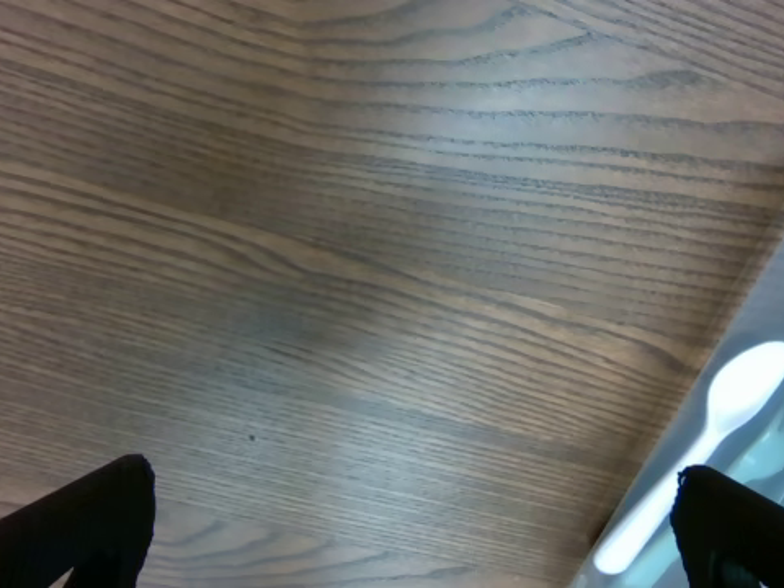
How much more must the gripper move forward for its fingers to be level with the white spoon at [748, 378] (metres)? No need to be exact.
0.15 metres forward.

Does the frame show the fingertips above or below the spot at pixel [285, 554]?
In the frame, the fingertips are above the spot at pixel [285, 554].

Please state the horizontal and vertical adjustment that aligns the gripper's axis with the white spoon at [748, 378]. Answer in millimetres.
It's 169 millimetres to the right and 84 millimetres down in the gripper's frame.

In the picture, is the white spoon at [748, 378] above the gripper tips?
Yes.

